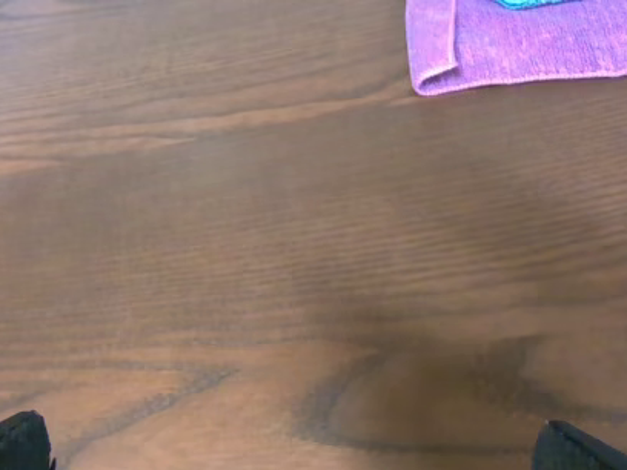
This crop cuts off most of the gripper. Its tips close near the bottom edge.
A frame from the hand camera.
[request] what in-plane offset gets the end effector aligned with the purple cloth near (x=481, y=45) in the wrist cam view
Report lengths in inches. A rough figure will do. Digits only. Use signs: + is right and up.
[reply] [+5, +3]
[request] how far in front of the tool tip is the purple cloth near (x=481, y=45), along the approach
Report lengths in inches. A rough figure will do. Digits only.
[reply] 12
